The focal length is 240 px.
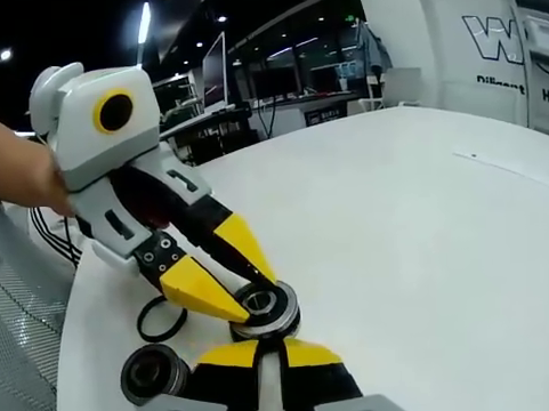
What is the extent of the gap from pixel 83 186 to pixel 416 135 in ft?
1.843

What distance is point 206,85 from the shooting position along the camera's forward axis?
0.823m

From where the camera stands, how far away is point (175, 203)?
145 millimetres

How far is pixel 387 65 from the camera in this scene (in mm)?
1784

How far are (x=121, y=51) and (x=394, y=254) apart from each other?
14.068 ft

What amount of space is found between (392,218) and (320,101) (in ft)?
6.271

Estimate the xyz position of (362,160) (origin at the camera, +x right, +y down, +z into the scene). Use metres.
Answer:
(0.138, -0.072, 0.358)

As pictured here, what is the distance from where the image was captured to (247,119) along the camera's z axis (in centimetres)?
79.8

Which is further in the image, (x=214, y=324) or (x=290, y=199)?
(x=290, y=199)

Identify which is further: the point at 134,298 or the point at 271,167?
the point at 271,167

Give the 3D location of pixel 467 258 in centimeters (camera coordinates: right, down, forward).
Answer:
(14.4, 3.5, 13.4)

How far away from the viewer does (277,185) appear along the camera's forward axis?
1.092 ft

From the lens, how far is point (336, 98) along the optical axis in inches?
74.23

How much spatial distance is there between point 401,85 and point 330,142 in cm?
190.5

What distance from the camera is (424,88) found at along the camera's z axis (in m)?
1.661

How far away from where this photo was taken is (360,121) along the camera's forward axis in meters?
0.662

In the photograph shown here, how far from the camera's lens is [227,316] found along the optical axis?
11.3 centimetres

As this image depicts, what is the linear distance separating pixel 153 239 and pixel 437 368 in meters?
0.165

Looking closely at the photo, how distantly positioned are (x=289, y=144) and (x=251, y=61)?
4302 mm

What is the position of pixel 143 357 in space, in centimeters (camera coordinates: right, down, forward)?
(-7.3, 8.4, 10.0)

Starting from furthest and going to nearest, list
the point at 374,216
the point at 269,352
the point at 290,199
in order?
the point at 290,199 → the point at 374,216 → the point at 269,352

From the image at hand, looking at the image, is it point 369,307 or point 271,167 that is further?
point 271,167

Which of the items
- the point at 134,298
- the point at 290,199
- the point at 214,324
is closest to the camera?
the point at 214,324
